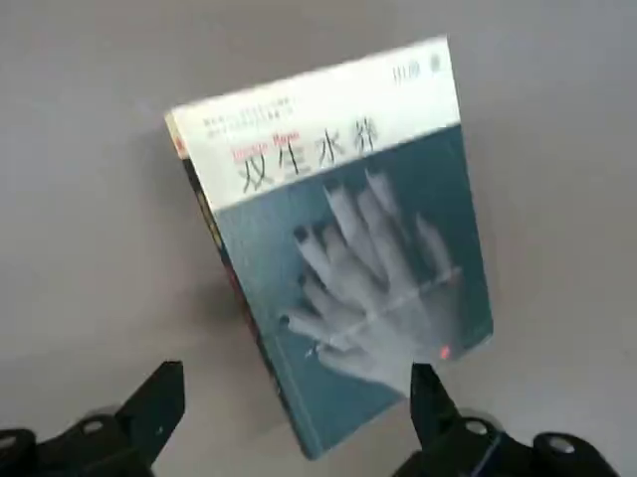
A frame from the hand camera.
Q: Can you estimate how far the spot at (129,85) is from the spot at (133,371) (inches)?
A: 6.5 in
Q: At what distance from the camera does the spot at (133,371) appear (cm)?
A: 23.6 cm
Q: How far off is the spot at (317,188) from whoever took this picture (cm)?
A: 21.1 cm
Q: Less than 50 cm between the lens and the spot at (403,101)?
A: Yep
